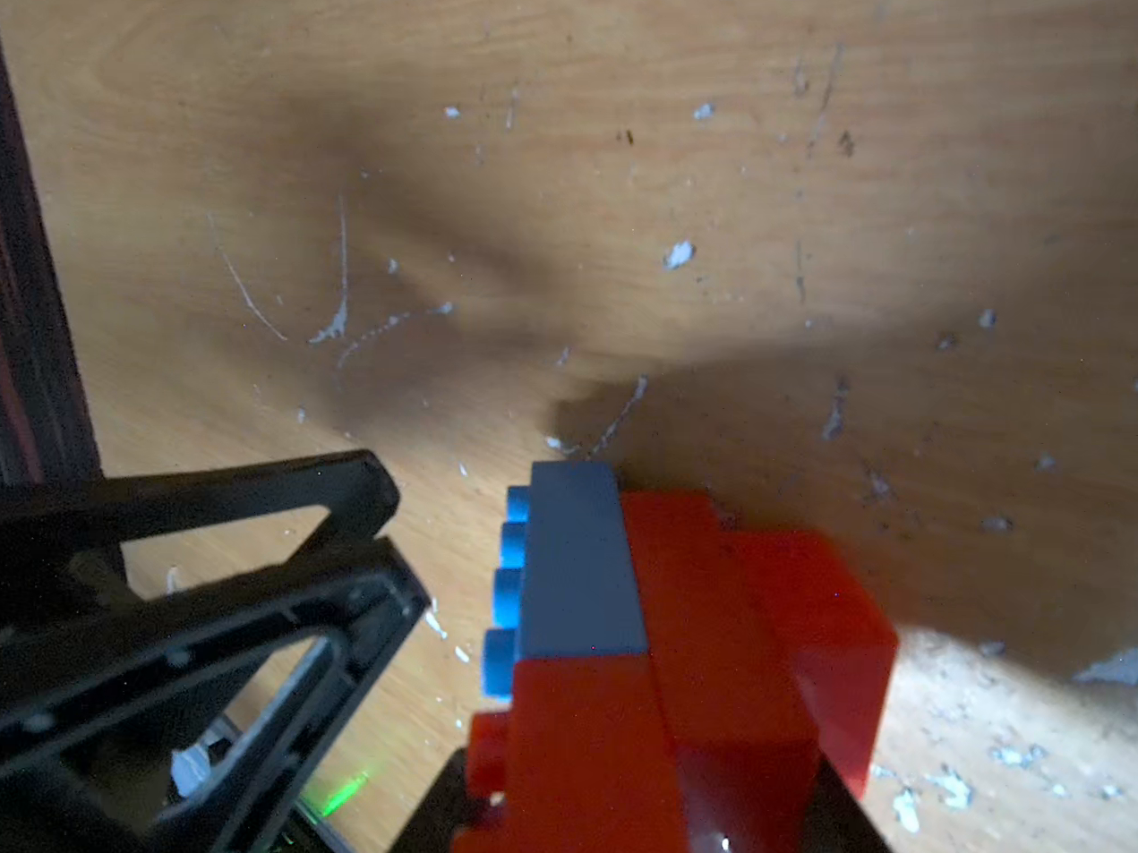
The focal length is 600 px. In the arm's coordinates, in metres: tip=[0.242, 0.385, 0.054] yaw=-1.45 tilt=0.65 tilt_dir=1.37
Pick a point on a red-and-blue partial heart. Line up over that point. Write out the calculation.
Red-and-blue partial heart: pixel (639, 674)
Spot straight below the gripper: (742, 630)
Gap right in the picture ≈ 0.007 m (measured parallel to the ground, though from here the point appears left of the landing spot)
Gap up in the picture ≈ 0.023 m (measured parallel to the ground, though from here the point appears below the landing spot)
Picture right, in the arm's axes = (cos(yaw), sin(yaw)) = (cos(-1.45), sin(-1.45)) = (0.121, -0.993)
Picture up, in the arm's axes = (-sin(yaw), cos(yaw)) = (0.993, 0.121)
Move = gap right · picture right + gap up · picture up = 0.007 · (0.121, -0.993) + 0.023 · (0.993, 0.121) = (0.024, -0.004) m
Goal = tip + move = (0.242, 0.385) + (0.024, -0.004) = (0.266, 0.381) m
Length of the move = √(0.024² + (-0.004)²) = 0.024 m
Lined up to begin with (within 0.02 m)? 0.024 ≥ 0.02, so no
